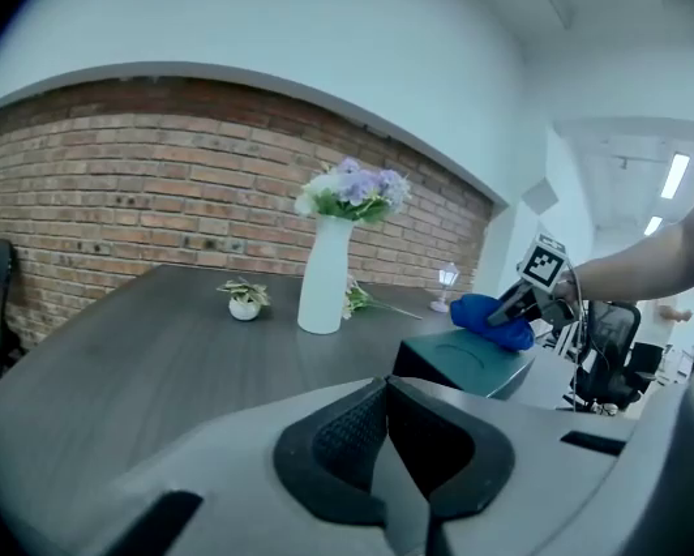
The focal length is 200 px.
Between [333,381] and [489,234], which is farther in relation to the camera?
[489,234]

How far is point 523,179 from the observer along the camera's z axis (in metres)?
0.88

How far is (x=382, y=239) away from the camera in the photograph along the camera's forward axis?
0.89m

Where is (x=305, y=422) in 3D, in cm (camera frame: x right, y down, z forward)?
(-1.7, 5.5, 6.6)

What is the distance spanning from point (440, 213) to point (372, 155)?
479mm

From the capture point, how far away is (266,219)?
710mm

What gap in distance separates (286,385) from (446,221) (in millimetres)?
1092

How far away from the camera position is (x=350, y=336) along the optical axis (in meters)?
0.41

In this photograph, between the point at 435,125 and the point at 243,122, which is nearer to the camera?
the point at 243,122

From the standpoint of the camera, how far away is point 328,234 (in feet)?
1.23

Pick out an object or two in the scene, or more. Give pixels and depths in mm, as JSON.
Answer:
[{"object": "cloth", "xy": [484, 311], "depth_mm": 329}, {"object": "box", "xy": [465, 360], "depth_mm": 245}]

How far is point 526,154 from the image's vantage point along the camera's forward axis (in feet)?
2.75

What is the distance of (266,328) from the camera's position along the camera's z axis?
0.39 m

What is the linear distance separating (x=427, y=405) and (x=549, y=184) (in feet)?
5.09

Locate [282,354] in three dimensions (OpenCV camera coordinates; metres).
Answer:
(-0.110, 0.126, 0.316)

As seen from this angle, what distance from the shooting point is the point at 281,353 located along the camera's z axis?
0.32 metres

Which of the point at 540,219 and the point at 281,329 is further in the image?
the point at 540,219

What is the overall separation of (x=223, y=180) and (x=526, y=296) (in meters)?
0.91
